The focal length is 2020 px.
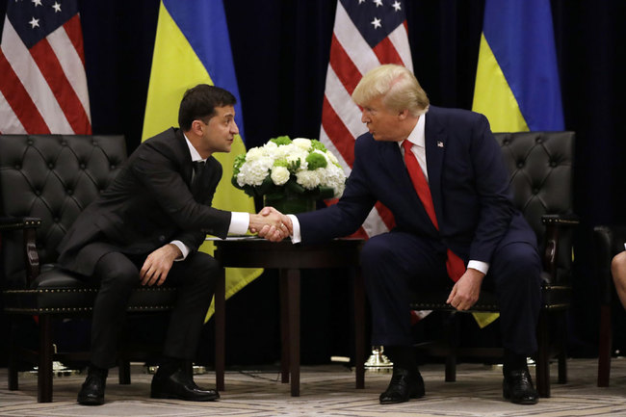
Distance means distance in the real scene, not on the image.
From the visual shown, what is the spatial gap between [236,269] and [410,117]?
2286 mm

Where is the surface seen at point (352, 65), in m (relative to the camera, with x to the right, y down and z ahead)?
(0.19, -0.69, 9.71)

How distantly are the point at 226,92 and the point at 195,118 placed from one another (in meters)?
0.19

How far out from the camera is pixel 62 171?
28.8 ft

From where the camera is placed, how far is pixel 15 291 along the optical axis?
7.59 m

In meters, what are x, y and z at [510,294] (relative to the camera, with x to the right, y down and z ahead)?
(0.68, 0.30, 6.97)

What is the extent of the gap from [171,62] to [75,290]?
254 cm

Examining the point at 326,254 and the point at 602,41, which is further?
the point at 602,41

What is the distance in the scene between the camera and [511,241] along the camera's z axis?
23.6 feet

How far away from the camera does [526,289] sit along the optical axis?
696 centimetres

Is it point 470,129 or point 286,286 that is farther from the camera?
point 286,286

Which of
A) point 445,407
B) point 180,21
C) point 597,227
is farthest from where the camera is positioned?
point 180,21

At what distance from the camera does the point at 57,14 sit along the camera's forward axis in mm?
9672

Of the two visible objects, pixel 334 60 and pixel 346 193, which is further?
pixel 334 60

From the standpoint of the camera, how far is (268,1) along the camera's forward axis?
410 inches

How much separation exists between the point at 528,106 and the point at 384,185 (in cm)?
219

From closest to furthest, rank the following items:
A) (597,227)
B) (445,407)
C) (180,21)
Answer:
(445,407), (597,227), (180,21)

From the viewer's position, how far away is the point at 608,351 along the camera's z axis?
823 centimetres

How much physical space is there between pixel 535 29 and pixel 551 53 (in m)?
0.14

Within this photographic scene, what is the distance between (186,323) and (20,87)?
7.89 feet

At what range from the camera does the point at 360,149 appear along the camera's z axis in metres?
7.82

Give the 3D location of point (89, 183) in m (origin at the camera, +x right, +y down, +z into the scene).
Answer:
(-0.98, -0.11, 8.83)

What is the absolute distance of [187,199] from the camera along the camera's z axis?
7.47m
